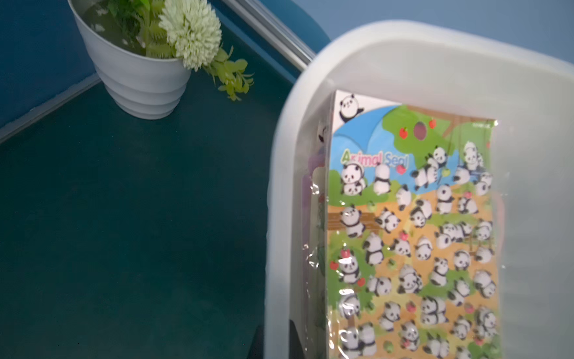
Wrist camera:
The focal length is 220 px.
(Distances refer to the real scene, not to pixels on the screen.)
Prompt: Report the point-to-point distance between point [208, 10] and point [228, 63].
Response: ~0.062m

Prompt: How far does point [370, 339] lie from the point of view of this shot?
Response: The camera is 0.088m from point [370, 339].

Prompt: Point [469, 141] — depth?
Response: Its depth is about 0.110m.

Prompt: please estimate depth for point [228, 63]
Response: 0.283m.

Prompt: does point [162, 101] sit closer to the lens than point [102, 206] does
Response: no

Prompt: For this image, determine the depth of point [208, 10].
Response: Its depth is about 0.225m.

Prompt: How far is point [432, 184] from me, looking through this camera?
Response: About 0.101m from the camera.

